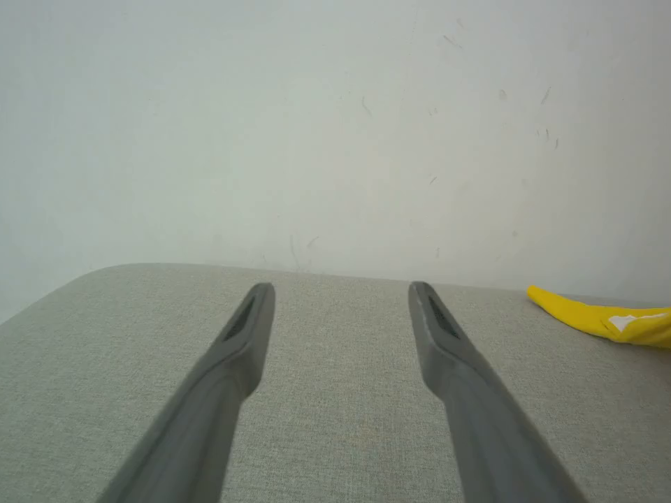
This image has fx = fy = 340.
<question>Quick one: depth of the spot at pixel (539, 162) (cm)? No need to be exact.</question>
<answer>About 53 cm.</answer>
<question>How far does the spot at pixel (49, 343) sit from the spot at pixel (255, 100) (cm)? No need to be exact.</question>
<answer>It comes to 42 cm.</answer>
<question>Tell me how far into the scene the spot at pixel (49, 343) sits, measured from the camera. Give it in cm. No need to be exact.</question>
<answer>35 cm from the camera.</answer>
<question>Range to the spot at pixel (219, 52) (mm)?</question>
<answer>524 mm, roughly.</answer>
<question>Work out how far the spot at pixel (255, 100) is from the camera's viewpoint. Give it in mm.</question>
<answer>About 547 mm from the camera.</answer>
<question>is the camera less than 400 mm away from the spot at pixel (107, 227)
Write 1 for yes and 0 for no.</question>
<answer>0</answer>
